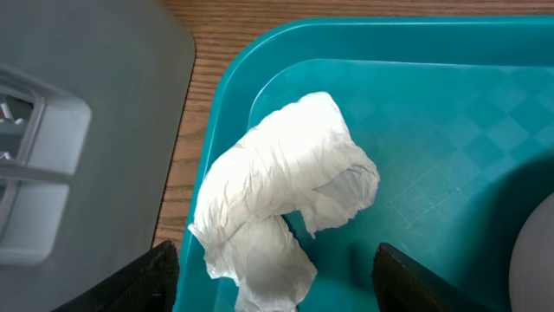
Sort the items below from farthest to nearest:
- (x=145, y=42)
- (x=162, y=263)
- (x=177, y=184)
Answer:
1. (x=177, y=184)
2. (x=145, y=42)
3. (x=162, y=263)

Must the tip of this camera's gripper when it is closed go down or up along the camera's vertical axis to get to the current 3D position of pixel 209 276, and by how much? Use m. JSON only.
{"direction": "down", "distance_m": 0.025}

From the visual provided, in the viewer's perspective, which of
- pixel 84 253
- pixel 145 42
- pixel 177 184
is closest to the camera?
pixel 84 253

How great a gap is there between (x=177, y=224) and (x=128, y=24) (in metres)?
0.10

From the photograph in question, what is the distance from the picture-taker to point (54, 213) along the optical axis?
10.3cm

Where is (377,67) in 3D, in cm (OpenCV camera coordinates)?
(5.3, -4.5, 14.2)

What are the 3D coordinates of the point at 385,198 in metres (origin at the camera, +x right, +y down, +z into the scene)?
(0.051, 0.020, 0.129)

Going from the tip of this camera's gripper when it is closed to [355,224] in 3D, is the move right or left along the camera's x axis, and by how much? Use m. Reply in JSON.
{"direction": "right", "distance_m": 0.038}

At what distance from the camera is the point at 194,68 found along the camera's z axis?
0.17m

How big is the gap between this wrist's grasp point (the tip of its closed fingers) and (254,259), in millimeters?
29

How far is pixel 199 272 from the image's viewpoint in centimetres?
13.5

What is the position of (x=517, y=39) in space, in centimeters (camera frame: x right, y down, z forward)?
(10.5, -5.0, 12.0)

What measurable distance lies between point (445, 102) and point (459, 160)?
0.092 feet

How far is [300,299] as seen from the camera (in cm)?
12.4

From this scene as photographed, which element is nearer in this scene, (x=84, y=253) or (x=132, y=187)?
(x=84, y=253)

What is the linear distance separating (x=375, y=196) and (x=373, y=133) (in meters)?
0.03

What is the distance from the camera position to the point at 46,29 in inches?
3.69

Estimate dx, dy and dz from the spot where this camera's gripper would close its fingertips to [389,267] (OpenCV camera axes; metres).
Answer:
(0.034, -0.001, -0.012)

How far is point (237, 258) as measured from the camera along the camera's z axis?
12.2 centimetres

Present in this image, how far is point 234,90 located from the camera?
0.15 meters

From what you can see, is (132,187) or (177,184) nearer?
(132,187)

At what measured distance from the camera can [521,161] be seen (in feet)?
0.39

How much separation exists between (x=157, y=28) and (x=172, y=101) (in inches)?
1.48

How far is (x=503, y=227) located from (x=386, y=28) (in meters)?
0.10

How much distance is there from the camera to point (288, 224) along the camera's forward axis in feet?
0.44

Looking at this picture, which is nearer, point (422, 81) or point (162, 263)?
point (162, 263)

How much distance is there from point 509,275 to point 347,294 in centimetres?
6.3
